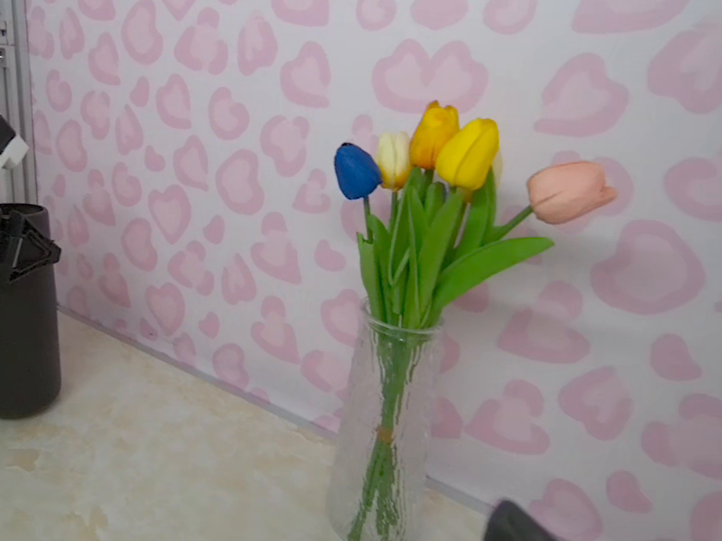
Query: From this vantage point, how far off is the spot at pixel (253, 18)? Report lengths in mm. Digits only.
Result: 548
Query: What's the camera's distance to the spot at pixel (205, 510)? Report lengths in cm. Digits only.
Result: 47.9
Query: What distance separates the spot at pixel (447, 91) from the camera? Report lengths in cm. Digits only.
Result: 50.7
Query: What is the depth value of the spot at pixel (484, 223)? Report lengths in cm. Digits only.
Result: 40.4
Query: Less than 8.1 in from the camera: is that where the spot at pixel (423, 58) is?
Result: no
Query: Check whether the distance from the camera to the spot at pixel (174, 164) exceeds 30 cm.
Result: yes
